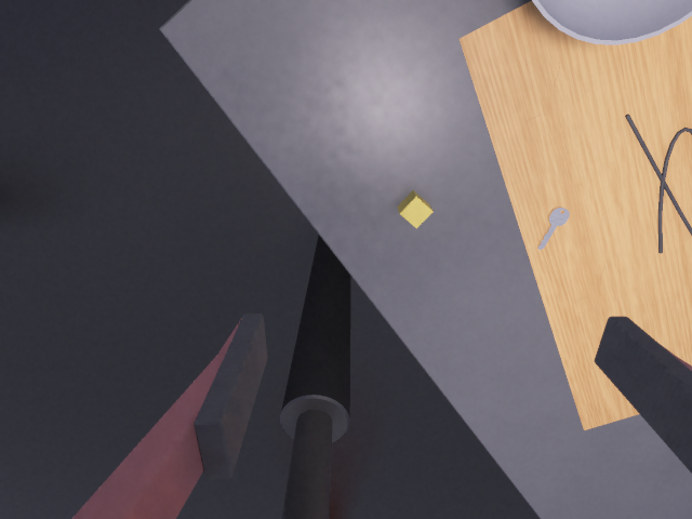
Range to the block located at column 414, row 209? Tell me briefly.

Maybe 37.2 cm.

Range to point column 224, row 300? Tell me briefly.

Maybe 143.2 cm.

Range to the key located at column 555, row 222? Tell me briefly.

Maybe 39.5 cm.

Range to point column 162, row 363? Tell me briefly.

Maybe 156.5 cm.

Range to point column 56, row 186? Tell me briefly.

Maybe 125.7 cm.

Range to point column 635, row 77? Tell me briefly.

Maybe 34.1 cm.

